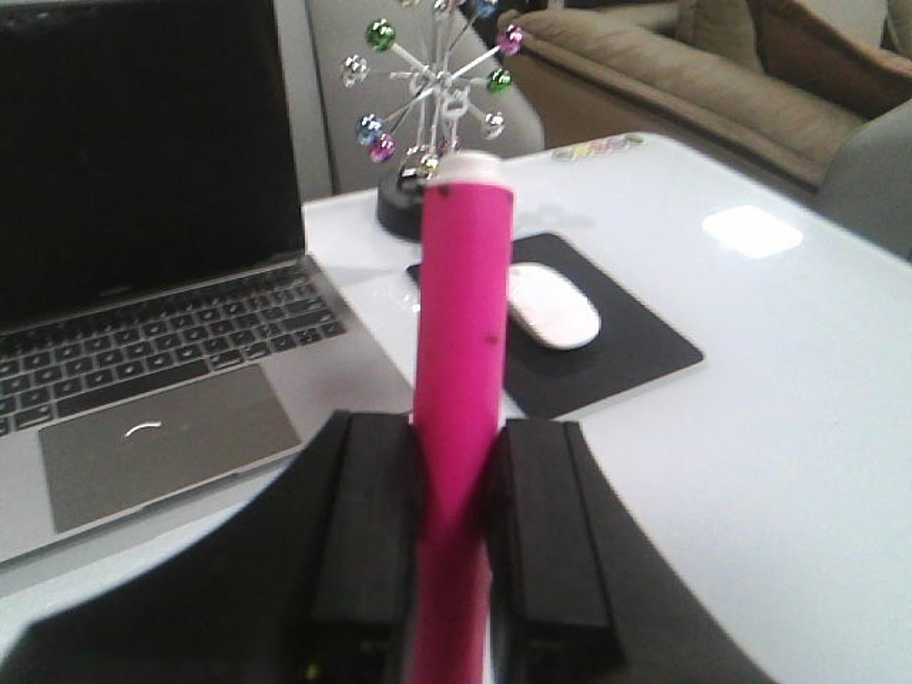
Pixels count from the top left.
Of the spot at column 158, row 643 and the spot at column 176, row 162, the spot at column 158, row 643 is higher.
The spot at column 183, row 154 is 10.7 cm above the tabletop.
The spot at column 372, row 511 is 26.7 cm above the tabletop.
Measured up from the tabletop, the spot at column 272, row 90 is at 14.4 cm.
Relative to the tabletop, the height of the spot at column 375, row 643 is 27.0 cm.
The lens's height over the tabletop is 34.2 cm.
